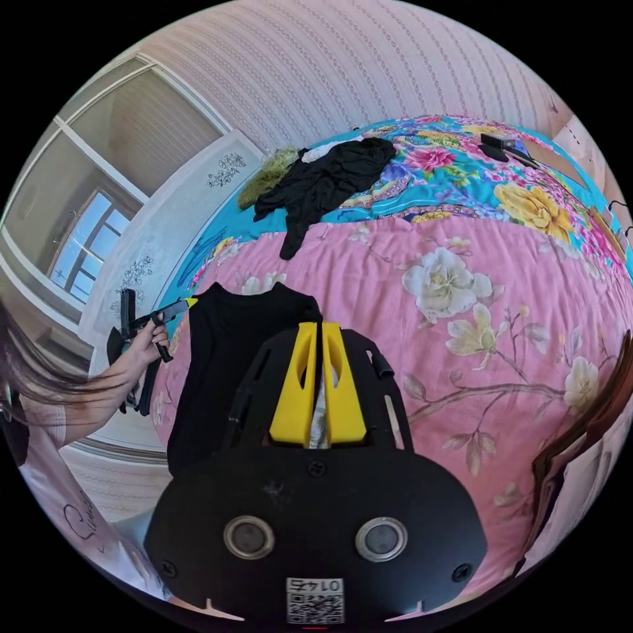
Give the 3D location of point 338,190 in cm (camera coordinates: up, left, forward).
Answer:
(38.1, -6.8, 45.5)

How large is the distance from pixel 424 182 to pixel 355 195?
0.625ft

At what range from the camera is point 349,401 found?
7.0cm

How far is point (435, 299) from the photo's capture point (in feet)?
0.697

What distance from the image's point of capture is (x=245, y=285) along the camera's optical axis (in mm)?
453

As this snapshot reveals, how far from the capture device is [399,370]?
21.0cm

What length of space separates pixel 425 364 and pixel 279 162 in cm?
107.0

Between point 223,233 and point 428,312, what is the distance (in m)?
1.010

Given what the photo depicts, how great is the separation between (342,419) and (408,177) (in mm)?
565

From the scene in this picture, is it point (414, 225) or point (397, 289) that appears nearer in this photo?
point (397, 289)

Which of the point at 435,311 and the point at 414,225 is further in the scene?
the point at 414,225

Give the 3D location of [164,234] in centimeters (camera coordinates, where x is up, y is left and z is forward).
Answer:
(54.8, 94.3, 85.1)

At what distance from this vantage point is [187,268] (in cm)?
91.7

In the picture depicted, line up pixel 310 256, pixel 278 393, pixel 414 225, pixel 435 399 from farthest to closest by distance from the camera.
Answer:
pixel 310 256 → pixel 414 225 → pixel 435 399 → pixel 278 393

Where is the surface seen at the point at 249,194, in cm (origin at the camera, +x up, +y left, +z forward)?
(67.3, 34.8, 81.1)

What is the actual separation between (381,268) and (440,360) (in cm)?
16.2

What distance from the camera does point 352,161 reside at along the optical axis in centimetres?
43.2

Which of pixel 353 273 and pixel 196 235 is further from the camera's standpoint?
pixel 196 235

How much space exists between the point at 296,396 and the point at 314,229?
1.378 ft

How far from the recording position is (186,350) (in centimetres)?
51.1

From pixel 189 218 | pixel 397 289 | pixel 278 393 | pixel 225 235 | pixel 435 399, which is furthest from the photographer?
pixel 189 218

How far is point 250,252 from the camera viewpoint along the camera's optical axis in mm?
528

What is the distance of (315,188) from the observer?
1.613 feet
